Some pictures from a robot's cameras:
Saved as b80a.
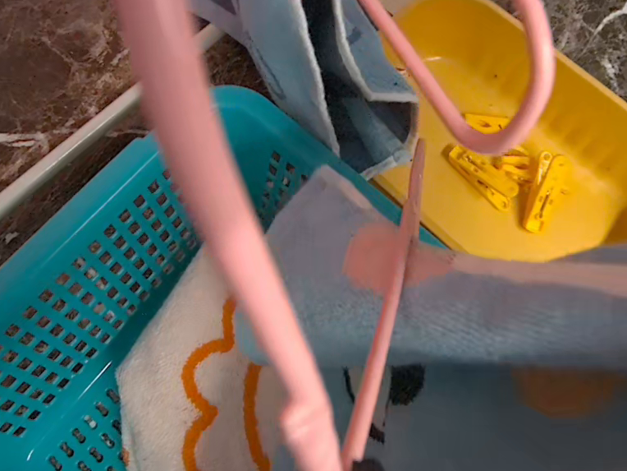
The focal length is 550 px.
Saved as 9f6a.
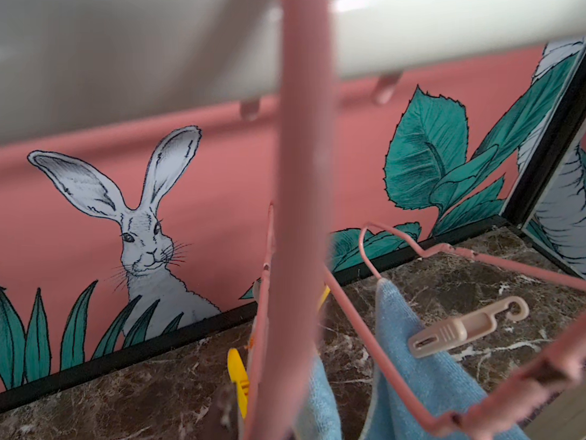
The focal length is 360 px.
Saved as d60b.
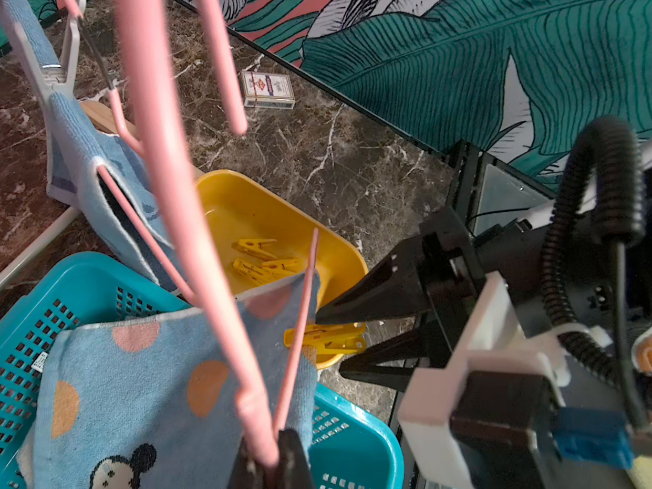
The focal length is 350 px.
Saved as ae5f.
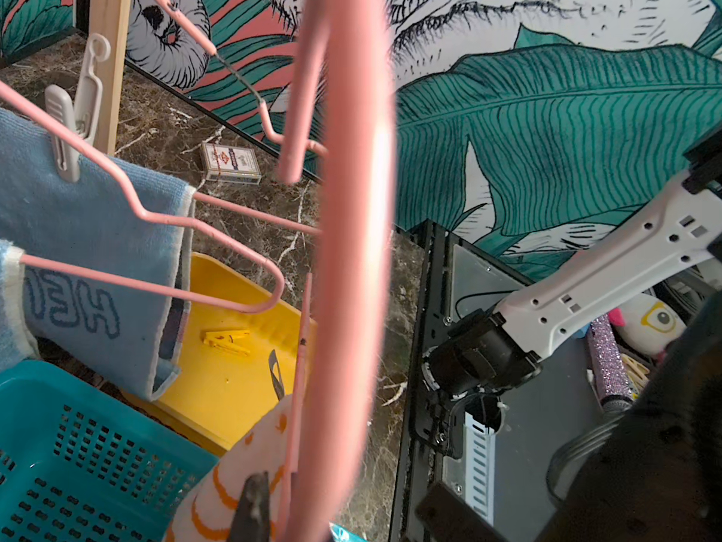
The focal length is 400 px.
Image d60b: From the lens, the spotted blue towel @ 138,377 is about 28.4cm away.
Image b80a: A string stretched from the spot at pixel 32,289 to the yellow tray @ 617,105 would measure 37.5cm.
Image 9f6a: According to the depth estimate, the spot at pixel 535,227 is 76.3cm from the camera.
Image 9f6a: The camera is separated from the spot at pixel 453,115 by 54.4cm.
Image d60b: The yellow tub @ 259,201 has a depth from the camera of 44.9cm.
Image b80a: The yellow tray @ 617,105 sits 37.0cm from the camera.
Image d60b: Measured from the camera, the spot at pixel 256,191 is 44.0cm away.
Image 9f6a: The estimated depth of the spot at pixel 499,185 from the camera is 70.2cm.
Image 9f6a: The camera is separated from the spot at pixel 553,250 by 74.5cm.
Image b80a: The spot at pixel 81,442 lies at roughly 35.2cm from the camera.
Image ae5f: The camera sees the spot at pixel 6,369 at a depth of 22.8cm.
